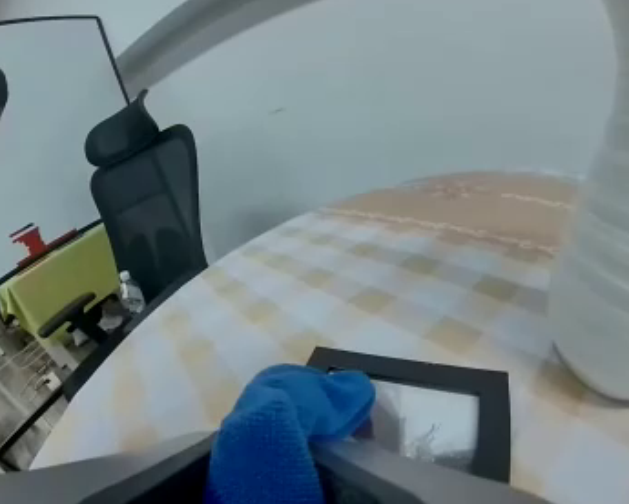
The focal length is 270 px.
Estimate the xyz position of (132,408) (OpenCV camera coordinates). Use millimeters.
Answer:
(-135, 114, 155)

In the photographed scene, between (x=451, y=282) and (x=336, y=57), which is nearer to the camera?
(x=451, y=282)

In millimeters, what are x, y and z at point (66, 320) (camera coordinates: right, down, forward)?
(-824, 199, 674)

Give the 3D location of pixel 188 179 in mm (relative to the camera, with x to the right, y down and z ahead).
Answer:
(-355, -219, 747)

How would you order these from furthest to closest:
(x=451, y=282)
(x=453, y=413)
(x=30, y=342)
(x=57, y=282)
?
(x=30, y=342) → (x=57, y=282) → (x=451, y=282) → (x=453, y=413)

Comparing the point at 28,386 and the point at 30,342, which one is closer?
the point at 28,386

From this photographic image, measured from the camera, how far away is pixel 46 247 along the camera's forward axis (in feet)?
2.258

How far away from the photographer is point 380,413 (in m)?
0.123

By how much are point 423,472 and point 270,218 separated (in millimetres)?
1280

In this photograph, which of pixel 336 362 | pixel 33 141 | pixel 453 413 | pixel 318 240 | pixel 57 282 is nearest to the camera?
pixel 453 413

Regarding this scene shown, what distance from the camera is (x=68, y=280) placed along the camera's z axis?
3.620 ft

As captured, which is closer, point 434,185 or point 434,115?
point 434,185

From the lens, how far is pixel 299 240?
1.284 feet

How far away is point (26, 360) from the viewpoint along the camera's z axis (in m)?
1.487

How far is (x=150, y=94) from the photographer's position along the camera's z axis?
1.183 m

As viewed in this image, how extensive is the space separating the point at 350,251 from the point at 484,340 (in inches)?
7.16

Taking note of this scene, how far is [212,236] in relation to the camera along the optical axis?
4.845 feet

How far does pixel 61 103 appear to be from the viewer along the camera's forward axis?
0.742 m

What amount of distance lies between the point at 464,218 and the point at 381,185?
2.462 feet

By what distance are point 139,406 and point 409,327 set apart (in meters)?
0.208

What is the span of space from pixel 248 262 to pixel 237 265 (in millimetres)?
16

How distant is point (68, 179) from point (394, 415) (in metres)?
1.201

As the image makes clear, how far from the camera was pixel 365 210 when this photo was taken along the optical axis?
444mm
